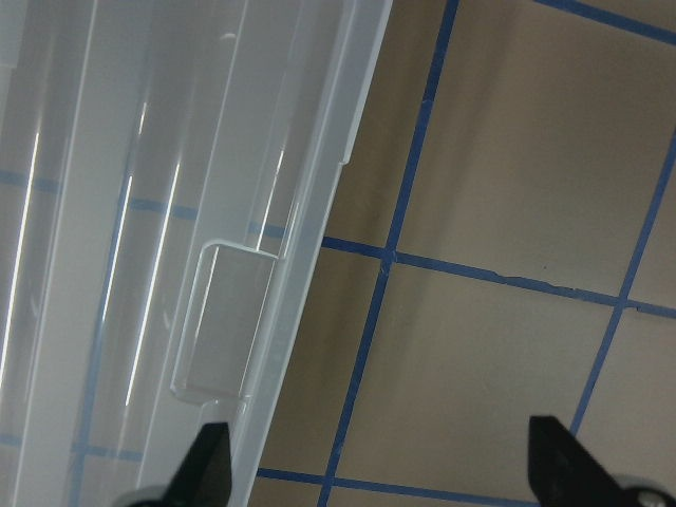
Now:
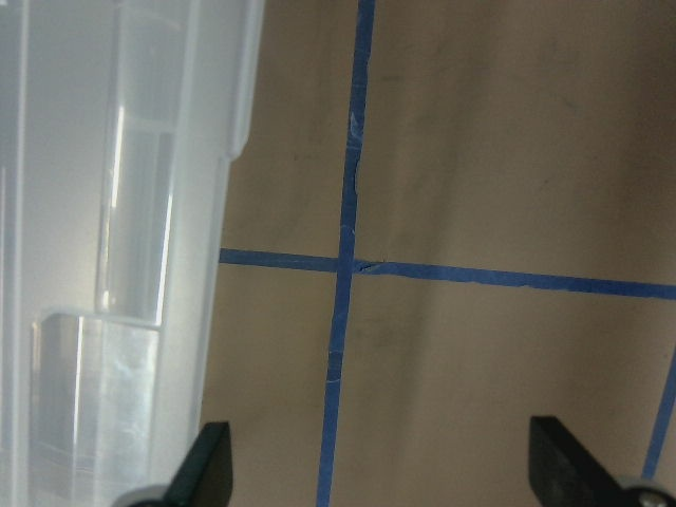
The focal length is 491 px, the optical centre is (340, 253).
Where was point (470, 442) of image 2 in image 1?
[214, 355]
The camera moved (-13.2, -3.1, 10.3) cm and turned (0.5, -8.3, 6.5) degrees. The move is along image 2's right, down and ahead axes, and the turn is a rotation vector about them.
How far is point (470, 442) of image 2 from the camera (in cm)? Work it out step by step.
Same point in image 1: (214, 355)
Lens distortion: small
Without the rotation = (214, 355) rotated by (-0.5, 8.3, -6.5) degrees = (299, 366)
Shift in x = 299 - 470 = -171 px
Pixels from centre = 299 - 340 = -41 px
Depth = (focal length * move right - pixels from centre * move ahead) / shift = (491 * (-13.2) - (-41) * 10.3) / (-171) = (-6481.2 - (-422.3)) / (-171) = -6058.9 / (-171) = 35.4 cm
